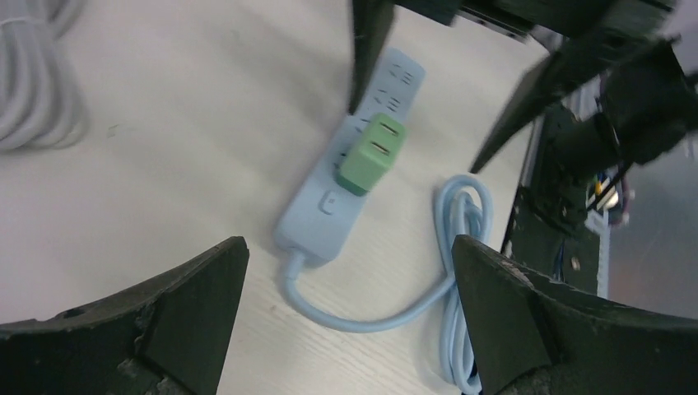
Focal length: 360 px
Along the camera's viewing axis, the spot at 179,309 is 9 cm out.
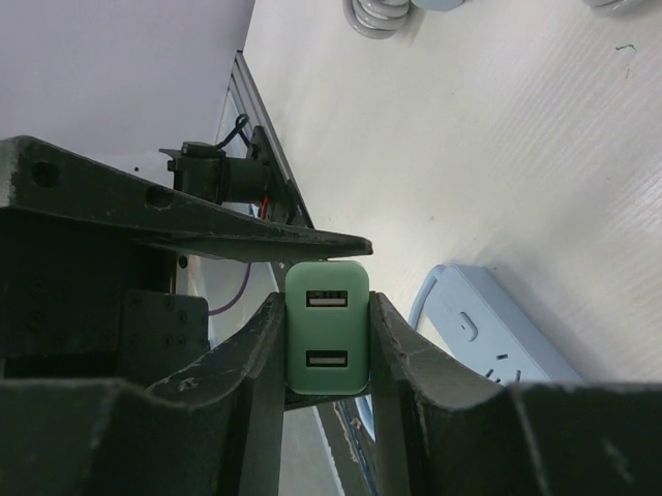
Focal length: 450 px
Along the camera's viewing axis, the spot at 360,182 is 43 cm out.
